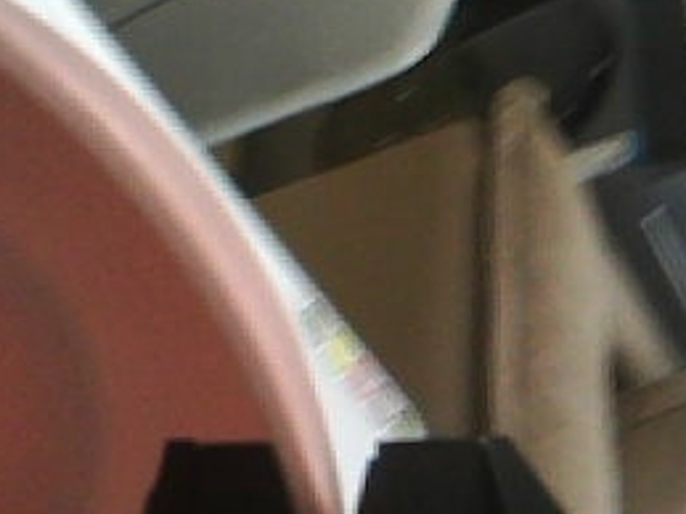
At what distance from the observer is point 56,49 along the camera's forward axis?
114mm

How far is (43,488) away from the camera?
0.16 meters

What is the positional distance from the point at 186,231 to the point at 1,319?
56 millimetres

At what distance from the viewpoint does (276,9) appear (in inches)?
42.83

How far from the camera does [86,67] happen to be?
0.12 meters

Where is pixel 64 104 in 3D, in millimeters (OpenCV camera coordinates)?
(-24, -13, 111)

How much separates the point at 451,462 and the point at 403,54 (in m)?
0.98

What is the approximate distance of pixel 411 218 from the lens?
1.58m

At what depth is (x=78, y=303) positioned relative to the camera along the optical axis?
151 millimetres

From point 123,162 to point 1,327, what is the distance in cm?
5.5

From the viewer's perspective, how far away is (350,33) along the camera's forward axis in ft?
3.51

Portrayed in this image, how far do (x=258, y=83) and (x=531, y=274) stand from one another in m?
0.47

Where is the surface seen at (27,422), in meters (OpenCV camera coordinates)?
(-0.038, 0.020, 0.160)

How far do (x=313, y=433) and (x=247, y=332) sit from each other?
0.034 ft

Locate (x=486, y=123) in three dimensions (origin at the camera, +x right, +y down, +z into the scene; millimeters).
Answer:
(186, -174, 1693)

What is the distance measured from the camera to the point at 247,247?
0.373 feet

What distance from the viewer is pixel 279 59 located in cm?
108.6
